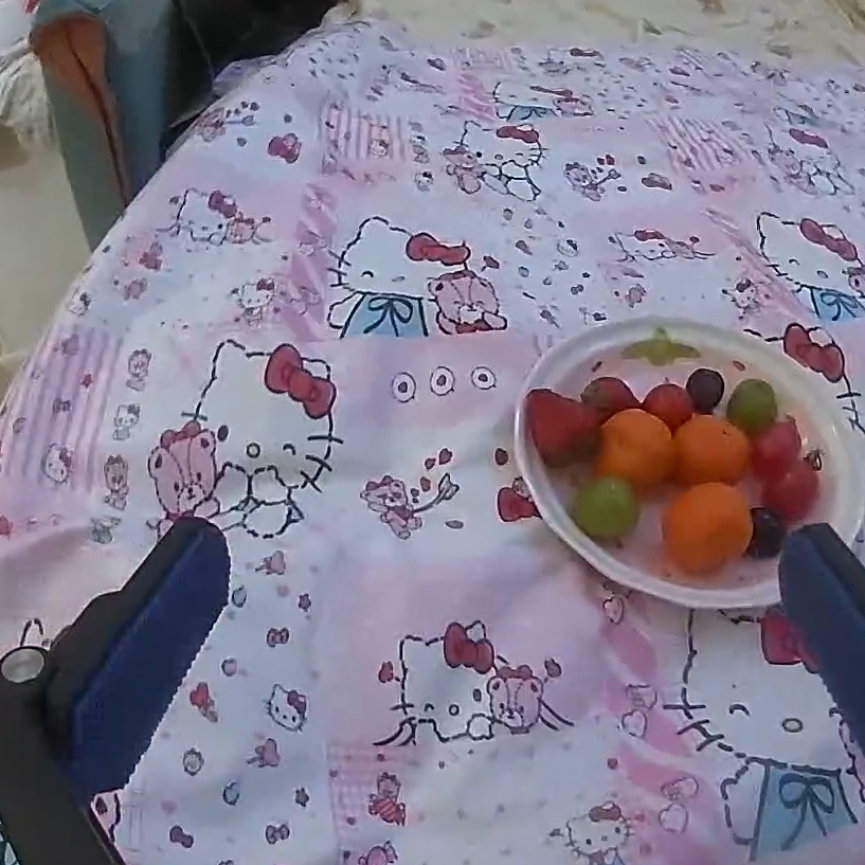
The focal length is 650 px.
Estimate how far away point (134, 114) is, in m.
0.457
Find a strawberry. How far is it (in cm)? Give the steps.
Pixel: (559, 426)
Edge pixels: (526, 427), (598, 427)
Size in pixels = 598 - 526 = 72 px
True size ≈ 3.6 cm
Distance from the camera = focal length · true size / size in pixels = 650 · 3.6 / 72 = 32.5 cm
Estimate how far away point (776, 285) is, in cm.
44.3
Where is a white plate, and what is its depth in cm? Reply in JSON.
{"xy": [748, 583], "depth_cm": 28.4}
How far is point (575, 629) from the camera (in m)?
0.263
